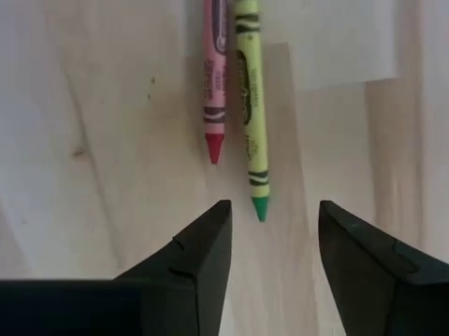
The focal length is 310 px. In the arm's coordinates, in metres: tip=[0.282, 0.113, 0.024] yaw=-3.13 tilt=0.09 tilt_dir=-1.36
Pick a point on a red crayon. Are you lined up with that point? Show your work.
Red crayon: at (214, 84)
Spot straight below the gripper: (277, 189)
Error right in the picture ~ -0.025 m
Error up in the picture ~ 0.046 m
Picture right, in the arm's axes = (cos(yaw), sin(yaw)) = (cos(-3.13), sin(-3.13)) = (-1.000, -0.012)
Picture up, in the arm's axes = (-sin(yaw), cos(yaw)) = (0.012, -1.000)
Move = error right * picture right + error up * picture up = -0.025 * (-1.000, -0.012) + 0.046 * (0.012, -1.000) = (0.026, -0.046) m
New position = tip + move = (0.282, 0.113) + (0.026, -0.046) = (0.308, 0.067) m
Distance to move = sqrt(0.026**2 + (-0.046)**2) = 0.053 m
Lined up (within 0.02 m)? 0.053 >= 0.02, so no
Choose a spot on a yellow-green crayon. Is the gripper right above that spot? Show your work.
Yellow-green crayon: at (247, 103)
Spot straight below the gripper: (277, 189)
Error right in the picture ~ -0.013 m
Error up in the picture ~ 0.039 m
Picture right, in the arm's axes = (cos(yaw), sin(yaw)) = (cos(-3.13), sin(-3.13)) = (-1.000, -0.012)
Picture up, in the arm's axes = (-sin(yaw), cos(yaw)) = (0.012, -1.000)
Move = error right * picture right + error up * picture up = -0.013 * (-1.000, -0.012) + 0.039 * (0.012, -1.000) = (0.013, -0.039) m
New position = tip + move = (0.282, 0.113) + (0.013, -0.039) = (0.295, 0.074) m
Distance to move = sqrt(0.013**2 + (-0.039)**2) = 0.041 m
Lined up (within 0.02 m)? 0.041 >= 0.02, so no
